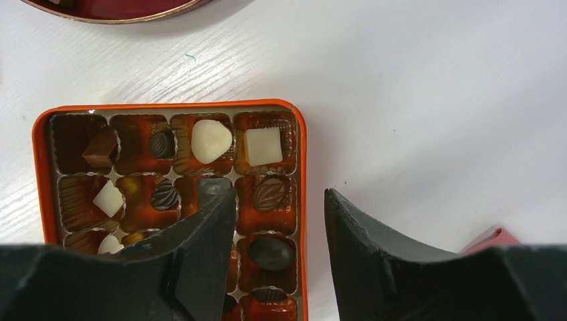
To be in line with the white square at pixel [263, 143], the fingertips should slide 13 mm left.
